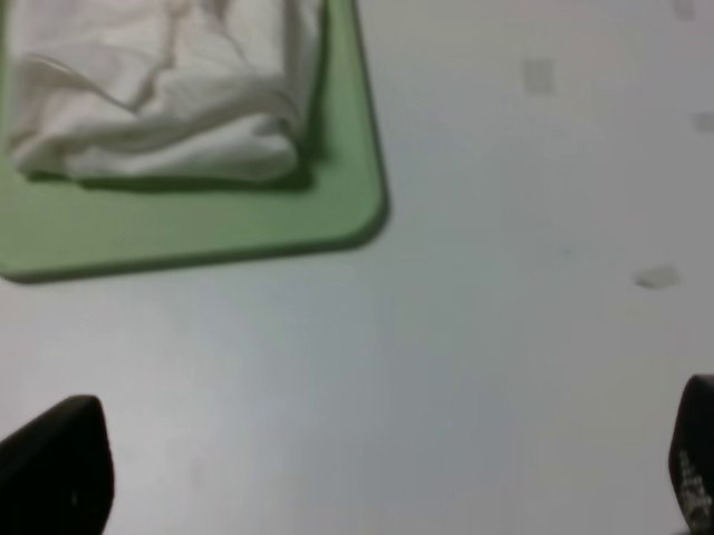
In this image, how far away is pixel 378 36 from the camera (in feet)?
1.603

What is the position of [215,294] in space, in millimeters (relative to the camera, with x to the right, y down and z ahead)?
(-92, 14, 419)

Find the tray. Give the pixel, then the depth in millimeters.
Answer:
(202, 239), 430 millimeters

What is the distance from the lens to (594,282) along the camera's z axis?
17.01 inches

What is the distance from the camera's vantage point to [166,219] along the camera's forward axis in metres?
0.434

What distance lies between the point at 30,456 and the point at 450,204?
368mm

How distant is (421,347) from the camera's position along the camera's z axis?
1.352 feet

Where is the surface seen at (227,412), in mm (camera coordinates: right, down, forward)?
(-80, 82, 395)

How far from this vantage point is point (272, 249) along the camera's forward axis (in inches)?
16.91

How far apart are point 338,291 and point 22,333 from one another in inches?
7.46

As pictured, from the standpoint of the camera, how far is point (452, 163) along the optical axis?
456mm

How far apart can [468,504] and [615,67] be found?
0.317m

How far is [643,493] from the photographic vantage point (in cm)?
38.8

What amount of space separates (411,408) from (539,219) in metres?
0.151

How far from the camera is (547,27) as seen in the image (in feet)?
1.615

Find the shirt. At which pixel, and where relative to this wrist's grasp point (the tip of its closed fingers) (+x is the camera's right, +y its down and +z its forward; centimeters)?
[169, 94], offset (-11.6, -13.3, 27.0)
